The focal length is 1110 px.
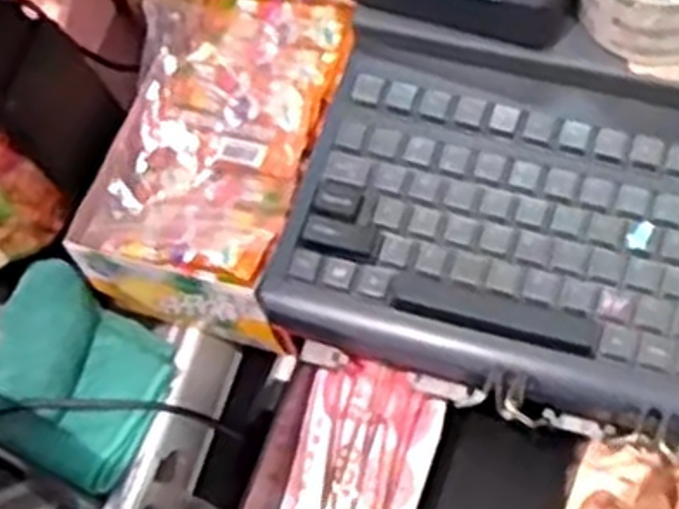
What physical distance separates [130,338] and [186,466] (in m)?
0.089

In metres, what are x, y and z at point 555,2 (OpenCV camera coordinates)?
(0.113, -0.130, 0.584)

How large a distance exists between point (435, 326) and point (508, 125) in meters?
0.114

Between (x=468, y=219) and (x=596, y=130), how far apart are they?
83 millimetres

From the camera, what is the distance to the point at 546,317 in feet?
1.777

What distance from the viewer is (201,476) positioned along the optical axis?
0.710 m

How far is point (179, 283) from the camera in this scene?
647 millimetres

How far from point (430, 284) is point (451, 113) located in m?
0.095

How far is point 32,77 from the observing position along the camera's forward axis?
2.143ft

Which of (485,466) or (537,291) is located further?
(485,466)

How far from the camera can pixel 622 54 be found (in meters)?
0.577

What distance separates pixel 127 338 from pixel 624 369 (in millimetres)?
329

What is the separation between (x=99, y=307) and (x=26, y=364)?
0.195 ft

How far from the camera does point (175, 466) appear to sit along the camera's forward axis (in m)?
0.681

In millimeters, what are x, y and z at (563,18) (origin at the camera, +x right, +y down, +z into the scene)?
(120, -124, 597)

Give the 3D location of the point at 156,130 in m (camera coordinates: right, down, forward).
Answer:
(-0.104, -0.071, 0.691)

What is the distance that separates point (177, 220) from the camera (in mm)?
675

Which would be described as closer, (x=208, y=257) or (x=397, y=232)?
(x=397, y=232)

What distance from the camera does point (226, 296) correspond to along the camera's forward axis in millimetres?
640

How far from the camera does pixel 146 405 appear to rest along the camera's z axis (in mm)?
678
